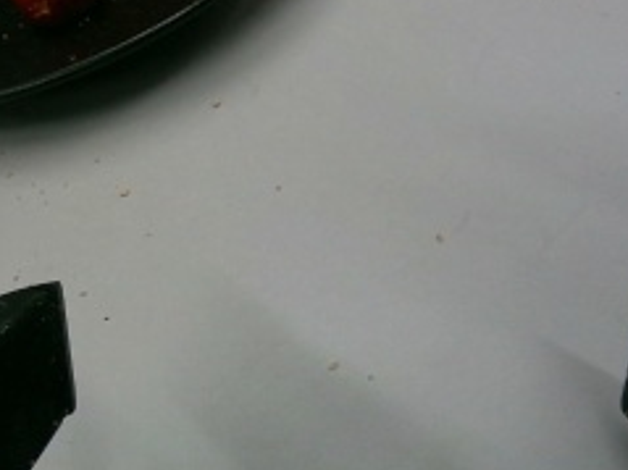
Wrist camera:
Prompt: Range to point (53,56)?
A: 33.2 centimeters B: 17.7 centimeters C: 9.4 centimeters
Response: B

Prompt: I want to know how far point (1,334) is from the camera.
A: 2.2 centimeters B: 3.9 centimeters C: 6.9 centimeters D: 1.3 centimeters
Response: C

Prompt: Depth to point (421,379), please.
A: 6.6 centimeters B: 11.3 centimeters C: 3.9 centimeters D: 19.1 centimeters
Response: B

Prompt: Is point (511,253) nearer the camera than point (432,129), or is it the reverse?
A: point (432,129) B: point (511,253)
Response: B

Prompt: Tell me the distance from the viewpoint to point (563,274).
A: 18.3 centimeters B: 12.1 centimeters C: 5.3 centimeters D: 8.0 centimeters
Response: B

